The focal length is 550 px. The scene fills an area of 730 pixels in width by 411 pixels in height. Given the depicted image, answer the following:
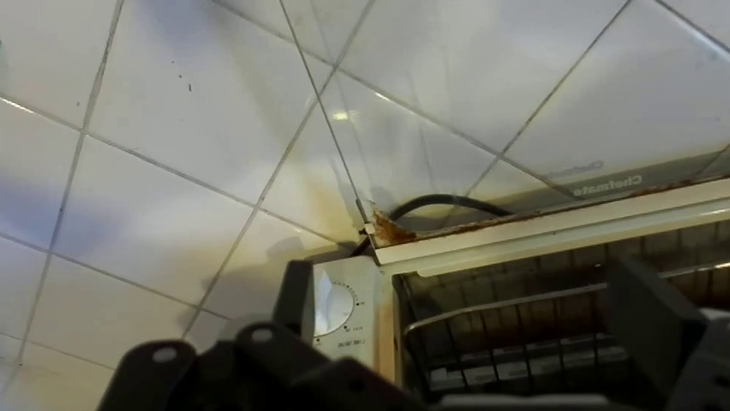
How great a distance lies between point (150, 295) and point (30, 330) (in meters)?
0.117

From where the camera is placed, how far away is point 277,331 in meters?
0.117

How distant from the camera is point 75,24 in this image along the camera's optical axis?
0.289m

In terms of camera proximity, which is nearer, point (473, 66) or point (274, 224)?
point (473, 66)

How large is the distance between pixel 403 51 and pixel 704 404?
239 mm

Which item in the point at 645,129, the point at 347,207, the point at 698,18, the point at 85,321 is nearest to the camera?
the point at 698,18

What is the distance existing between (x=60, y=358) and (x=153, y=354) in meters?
0.429

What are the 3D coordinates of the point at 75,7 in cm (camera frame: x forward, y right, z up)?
(28.3, -15.0, 10.3)

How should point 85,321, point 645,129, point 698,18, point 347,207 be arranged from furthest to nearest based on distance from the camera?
point 85,321 → point 347,207 → point 645,129 → point 698,18

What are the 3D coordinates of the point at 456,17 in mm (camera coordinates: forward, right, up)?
(282, 47, 96)

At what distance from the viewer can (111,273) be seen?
1.318 ft

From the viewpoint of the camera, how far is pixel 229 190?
35.4 cm

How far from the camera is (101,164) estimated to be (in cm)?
34.4

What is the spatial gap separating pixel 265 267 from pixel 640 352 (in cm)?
29.0

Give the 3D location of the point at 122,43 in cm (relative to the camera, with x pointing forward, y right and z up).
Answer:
(29.5, -13.1, 8.7)

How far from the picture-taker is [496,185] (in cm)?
34.4

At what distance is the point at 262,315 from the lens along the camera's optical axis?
0.424 metres

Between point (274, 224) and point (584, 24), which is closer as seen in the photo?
point (584, 24)

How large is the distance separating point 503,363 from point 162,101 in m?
0.311

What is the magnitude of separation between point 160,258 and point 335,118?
17.3 centimetres

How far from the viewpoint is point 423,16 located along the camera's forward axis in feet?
0.925

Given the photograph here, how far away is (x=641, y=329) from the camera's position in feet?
0.462

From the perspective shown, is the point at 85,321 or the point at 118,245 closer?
the point at 118,245
